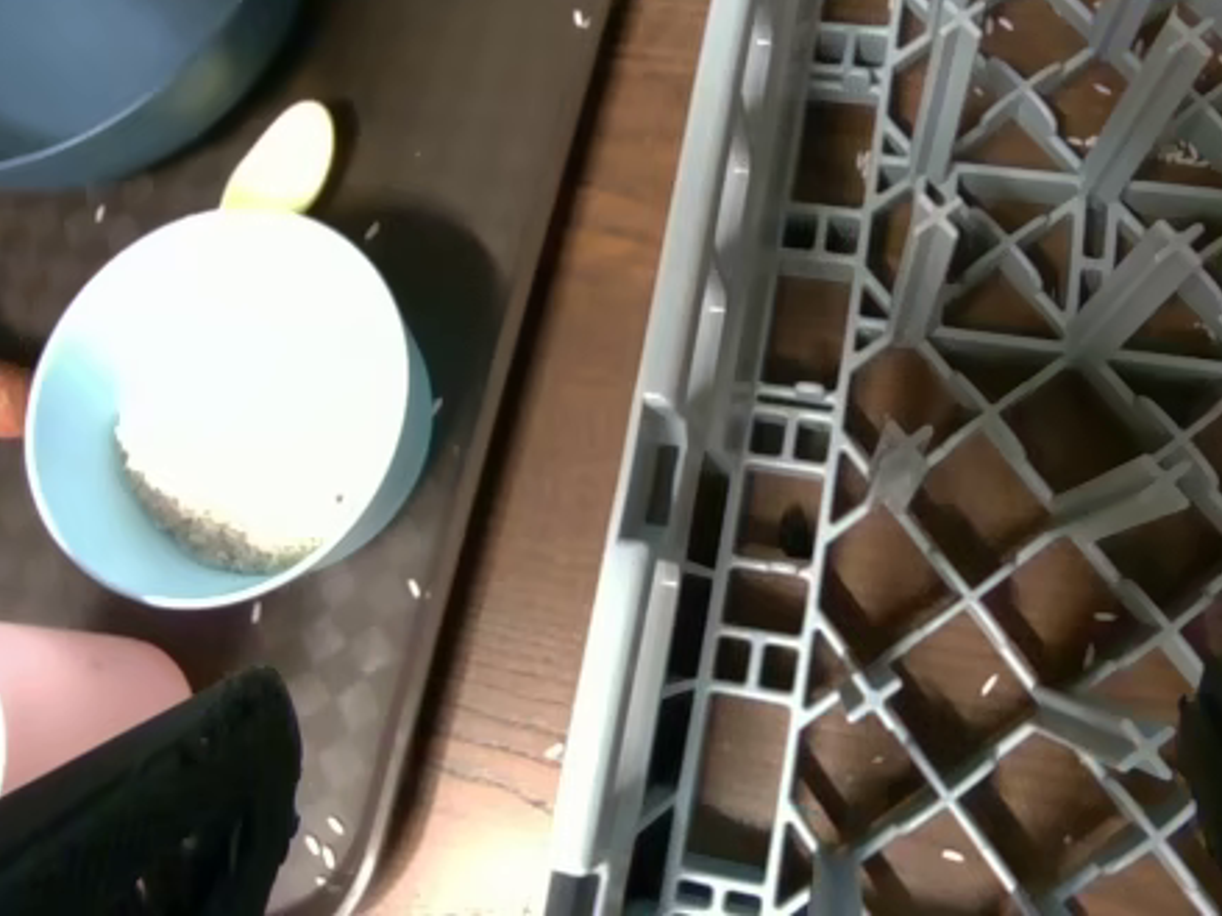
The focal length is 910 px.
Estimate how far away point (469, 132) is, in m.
0.325
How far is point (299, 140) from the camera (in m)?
0.319
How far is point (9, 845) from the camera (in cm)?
6.0
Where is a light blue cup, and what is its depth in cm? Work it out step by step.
Pixel: (246, 288)
Edge pixels: (37, 500), (400, 318)
Size in the image = √((400 - 37)² + (500 - 318)²) = 406 px
Actual size ≈ 12.0 cm
Distance = focal length × actual size / size in the image = 910 × 12.0 / 406 = 26.9 cm
